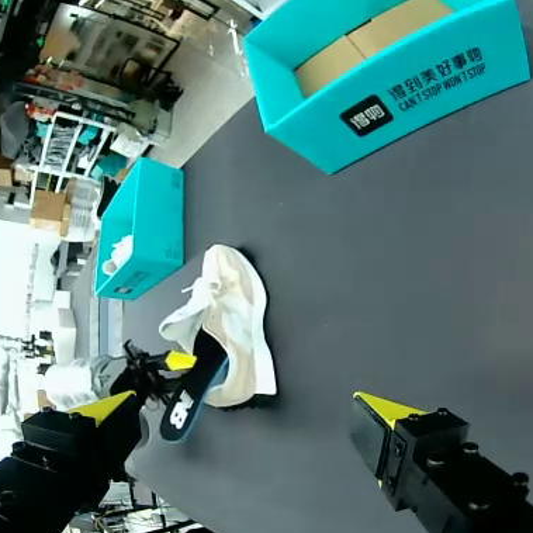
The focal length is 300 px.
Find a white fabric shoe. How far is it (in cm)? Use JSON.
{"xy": [228, 303], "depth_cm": 45.5}
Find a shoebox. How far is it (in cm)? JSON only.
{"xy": [346, 63], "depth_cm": 38.9}
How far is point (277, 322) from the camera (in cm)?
46.6
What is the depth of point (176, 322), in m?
0.415
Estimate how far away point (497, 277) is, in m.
0.231
